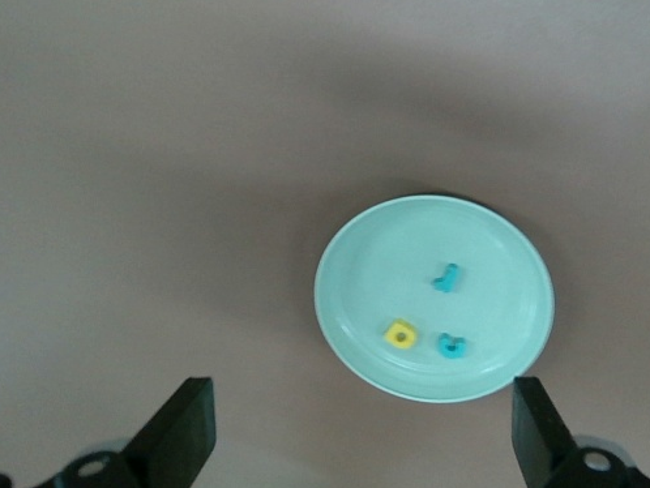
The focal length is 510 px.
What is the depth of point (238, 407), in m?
0.523
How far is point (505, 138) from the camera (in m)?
0.394
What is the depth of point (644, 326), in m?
0.432
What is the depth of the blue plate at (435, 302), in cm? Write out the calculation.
Real span ≈ 19.7 cm
Edge pixels: (315, 299), (552, 299)
Span in the image = 552 − 315 = 237 px
Depth = focal length × real span / span in the image = 510 × 19.7 / 237 = 42.4 cm
